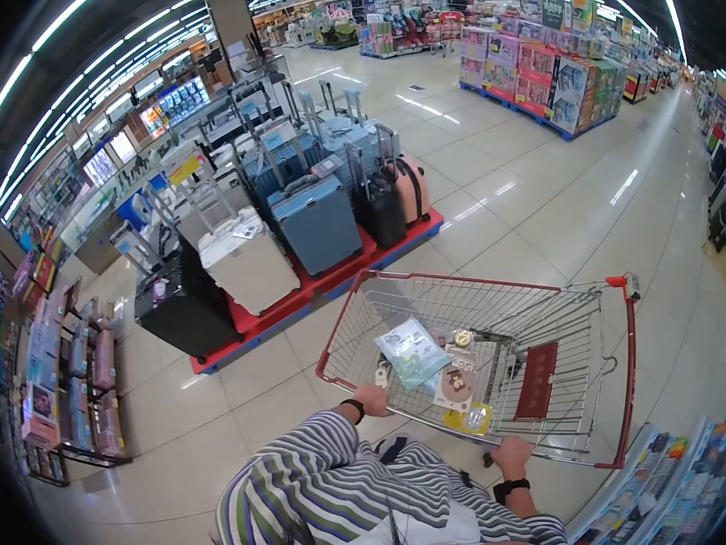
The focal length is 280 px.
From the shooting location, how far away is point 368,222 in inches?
64.65

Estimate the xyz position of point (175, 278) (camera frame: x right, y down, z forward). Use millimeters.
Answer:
(-942, 39, 1165)

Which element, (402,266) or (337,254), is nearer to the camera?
(337,254)

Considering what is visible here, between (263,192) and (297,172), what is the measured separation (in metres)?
0.226

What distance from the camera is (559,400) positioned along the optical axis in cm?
59.9

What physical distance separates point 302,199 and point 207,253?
49.8 centimetres

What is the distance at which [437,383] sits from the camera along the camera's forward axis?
0.931 meters

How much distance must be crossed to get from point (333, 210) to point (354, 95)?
0.772 metres

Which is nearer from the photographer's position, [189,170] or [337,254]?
[189,170]

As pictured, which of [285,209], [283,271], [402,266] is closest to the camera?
[285,209]

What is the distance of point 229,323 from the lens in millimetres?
1504

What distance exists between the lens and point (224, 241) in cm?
113.1

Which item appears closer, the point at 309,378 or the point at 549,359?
the point at 549,359

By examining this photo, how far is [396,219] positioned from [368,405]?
4.060 feet

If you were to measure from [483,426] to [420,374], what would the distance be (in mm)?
349

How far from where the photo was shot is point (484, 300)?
2.890ft

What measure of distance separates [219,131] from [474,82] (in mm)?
3594

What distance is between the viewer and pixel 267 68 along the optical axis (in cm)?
398.1

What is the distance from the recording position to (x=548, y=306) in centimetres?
78.0

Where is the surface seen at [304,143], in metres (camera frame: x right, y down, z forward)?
(-0.314, -0.672, 1.327)

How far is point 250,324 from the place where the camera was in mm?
1559

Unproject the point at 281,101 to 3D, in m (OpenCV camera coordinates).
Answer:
(-1.019, -2.026, 2.782)

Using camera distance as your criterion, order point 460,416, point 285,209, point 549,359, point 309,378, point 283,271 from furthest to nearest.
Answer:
point 309,378 → point 283,271 → point 285,209 → point 460,416 → point 549,359
